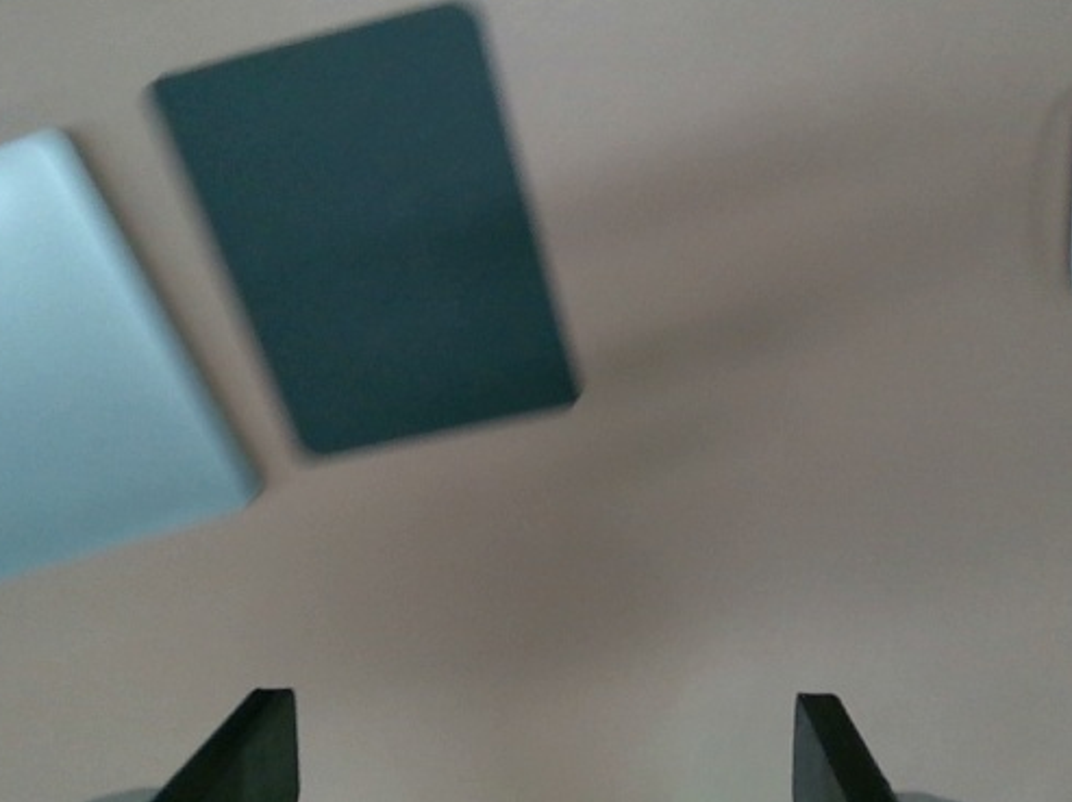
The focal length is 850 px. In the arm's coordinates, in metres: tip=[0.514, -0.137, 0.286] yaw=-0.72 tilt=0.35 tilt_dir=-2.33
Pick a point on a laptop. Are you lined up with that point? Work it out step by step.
Laptop: at (64, 433)
Where the gripper would land: (586, 272)
Gap right in the image: about -0.287 m
Gap up in the image: about -0.082 m
Image right, in the arm's axes = (cos(yaw), sin(yaw)) = (cos(-0.72), sin(-0.72)) = (0.752, -0.659)
Image up, in the arm's axes = (-sin(yaw), cos(yaw)) = (0.659, 0.752)
Move = gap right * image right + gap up * image up = -0.287 * (0.752, -0.659) + (-0.082) * (0.659, 0.752) = (-0.270, 0.127) m
Goal = tip + move = (0.514, -0.137) + (-0.270, 0.127) = (0.244, -0.010) m
Length of the move = sqrt((-0.270)^2 + 0.127^2) = 0.298 m
Lined up (within 0.02 m)? 0.298 >= 0.02, so no
